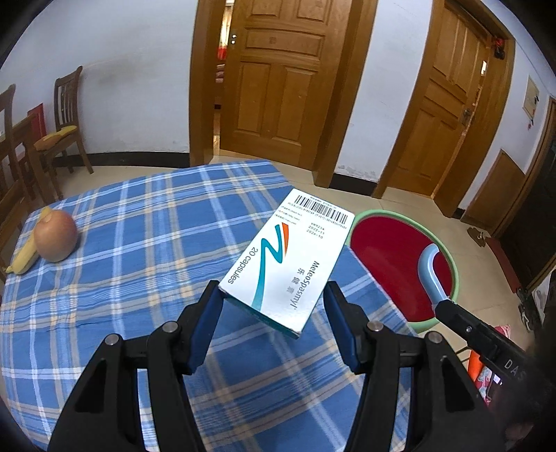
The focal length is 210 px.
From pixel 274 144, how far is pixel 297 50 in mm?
736

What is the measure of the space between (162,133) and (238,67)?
70.3 centimetres

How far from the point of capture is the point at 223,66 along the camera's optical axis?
1220mm

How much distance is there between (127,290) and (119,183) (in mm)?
237

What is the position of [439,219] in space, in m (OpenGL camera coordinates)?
(1.438, 0.090, -1.482)

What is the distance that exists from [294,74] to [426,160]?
1.319 metres

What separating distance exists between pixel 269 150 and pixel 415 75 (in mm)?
1198

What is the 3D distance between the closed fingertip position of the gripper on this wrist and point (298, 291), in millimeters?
28

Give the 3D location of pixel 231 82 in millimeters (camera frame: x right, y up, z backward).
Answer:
(-320, 1067, -1262)

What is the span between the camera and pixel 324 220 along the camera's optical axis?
0.133 meters

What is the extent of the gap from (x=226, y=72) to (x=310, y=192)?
1076 millimetres

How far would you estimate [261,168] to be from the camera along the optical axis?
0.412 metres

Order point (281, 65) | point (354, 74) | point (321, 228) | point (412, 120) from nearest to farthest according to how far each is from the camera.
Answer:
point (321, 228), point (354, 74), point (412, 120), point (281, 65)

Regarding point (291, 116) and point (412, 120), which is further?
point (291, 116)

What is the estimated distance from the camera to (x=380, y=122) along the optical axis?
1.087m

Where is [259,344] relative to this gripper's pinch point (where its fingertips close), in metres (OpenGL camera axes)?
(-0.015, -0.071, -0.047)

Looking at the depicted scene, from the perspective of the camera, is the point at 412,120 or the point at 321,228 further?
the point at 412,120

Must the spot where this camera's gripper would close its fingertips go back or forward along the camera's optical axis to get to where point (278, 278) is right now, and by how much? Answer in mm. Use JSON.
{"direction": "back", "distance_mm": 21}

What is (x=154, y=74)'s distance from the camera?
0.895 meters

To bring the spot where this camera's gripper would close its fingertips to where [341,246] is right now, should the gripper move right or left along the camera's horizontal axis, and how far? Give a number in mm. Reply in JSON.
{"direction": "right", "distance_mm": 39}

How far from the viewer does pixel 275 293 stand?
4.11 inches

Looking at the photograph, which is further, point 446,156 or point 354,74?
point 446,156

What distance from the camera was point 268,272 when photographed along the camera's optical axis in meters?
0.111

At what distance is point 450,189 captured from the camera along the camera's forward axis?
146.9cm

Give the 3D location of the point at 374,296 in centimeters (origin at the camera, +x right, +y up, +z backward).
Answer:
(12.0, -8.0, -23.3)

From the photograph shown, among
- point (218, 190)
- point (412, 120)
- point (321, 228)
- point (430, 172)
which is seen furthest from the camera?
point (430, 172)

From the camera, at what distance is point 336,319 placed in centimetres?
9.1
